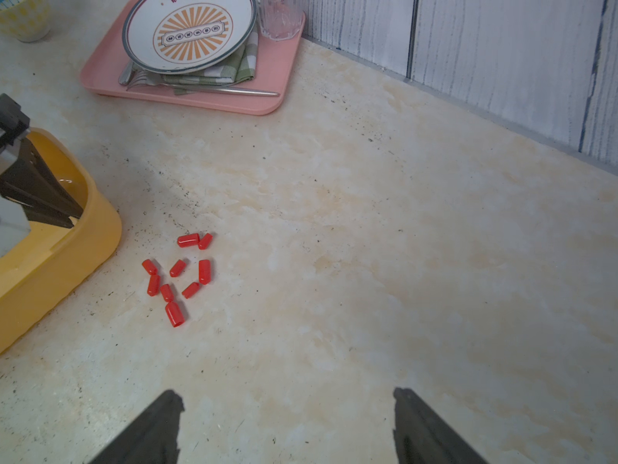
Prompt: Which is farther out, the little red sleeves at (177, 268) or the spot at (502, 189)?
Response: the spot at (502, 189)

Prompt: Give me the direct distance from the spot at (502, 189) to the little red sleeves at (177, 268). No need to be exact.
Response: approximately 377 millimetres

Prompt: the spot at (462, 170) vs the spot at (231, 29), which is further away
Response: the spot at (231, 29)

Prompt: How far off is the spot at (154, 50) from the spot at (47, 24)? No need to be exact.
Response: approximately 215 millimetres

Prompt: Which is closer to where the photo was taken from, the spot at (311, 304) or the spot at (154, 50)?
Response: the spot at (311, 304)

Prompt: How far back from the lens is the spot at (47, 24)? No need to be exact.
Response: approximately 405 millimetres

